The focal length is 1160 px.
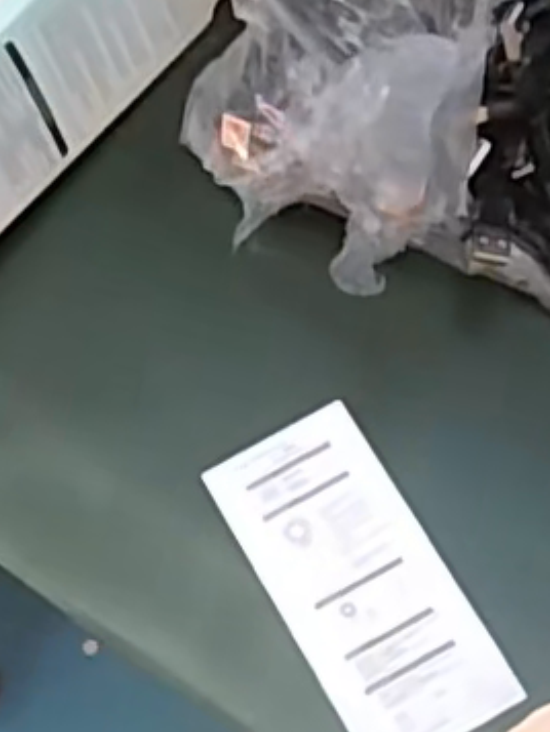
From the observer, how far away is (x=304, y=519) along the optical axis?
1.279 feet

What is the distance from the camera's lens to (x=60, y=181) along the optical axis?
0.452 metres

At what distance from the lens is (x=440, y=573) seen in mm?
378

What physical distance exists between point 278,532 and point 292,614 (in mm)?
30

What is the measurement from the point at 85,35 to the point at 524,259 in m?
0.178

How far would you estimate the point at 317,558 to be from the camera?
38.3 cm

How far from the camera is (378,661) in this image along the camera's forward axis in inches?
14.38

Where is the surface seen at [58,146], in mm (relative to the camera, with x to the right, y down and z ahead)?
(-80, -80, 446)

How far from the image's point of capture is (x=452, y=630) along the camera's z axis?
1.208 ft

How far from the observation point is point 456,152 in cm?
39.8

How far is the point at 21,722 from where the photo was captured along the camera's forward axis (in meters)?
1.090

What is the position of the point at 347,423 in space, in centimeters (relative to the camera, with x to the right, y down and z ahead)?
(2.5, 2.1, 40.5)

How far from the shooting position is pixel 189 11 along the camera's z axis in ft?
1.565

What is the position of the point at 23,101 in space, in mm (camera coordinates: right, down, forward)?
(-89, -92, 428)
